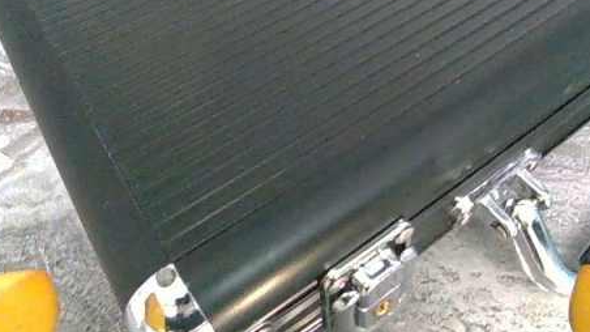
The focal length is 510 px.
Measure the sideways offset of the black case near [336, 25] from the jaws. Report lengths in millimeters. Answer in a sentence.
With respect to the gripper tips, the lateral displacement of the black case near [336, 25] is 8mm to the right.
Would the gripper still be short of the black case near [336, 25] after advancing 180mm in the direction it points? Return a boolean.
False
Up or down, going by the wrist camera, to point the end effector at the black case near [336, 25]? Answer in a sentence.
To point right at the black case near [336, 25], the image-frame shift for the gripper is up.
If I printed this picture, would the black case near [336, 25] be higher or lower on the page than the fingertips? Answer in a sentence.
In the picture, the black case near [336, 25] appears higher than the fingertips.
